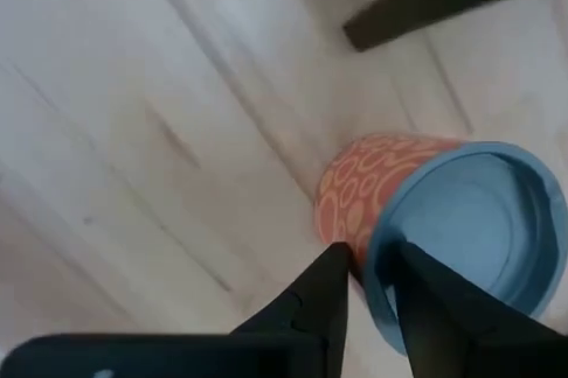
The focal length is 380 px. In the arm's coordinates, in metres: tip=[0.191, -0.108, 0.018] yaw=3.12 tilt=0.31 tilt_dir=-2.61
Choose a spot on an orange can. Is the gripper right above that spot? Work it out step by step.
Orange can: pixel (472, 221)
Spot straight below the gripper: (373, 260)
Error right in the picture ≈ 0.030 m
Error up in the picture ≈ 0.011 m
Picture right, in the arm's axes = (cos(yaw), sin(yaw)) = (cos(3.12), sin(3.12)) = (-1.000, 0.022)
Picture up, in the arm's axes = (-sin(yaw), cos(yaw)) = (-0.022, -1.000)
Move = error right · picture right + error up · picture up = 0.030 · (-1.000, 0.022) + 0.011 · (-0.022, -1.000) = (-0.030, -0.010) m
Goal = tip + move = (0.191, -0.108) + (-0.030, -0.010) = (0.161, -0.118) m
Distance to move = √((-0.030)² + (-0.010)²) = 0.032 m
Lined up (within 0.02 m)? 0.032 ≥ 0.02, so no
